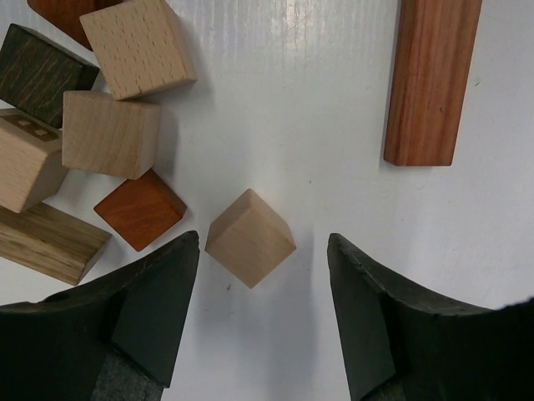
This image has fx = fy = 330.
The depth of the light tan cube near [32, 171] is 0.127 m.
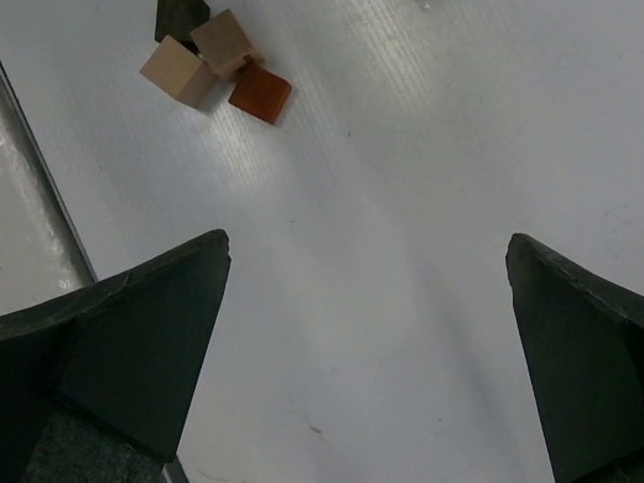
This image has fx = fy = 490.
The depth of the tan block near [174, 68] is 0.298 m.
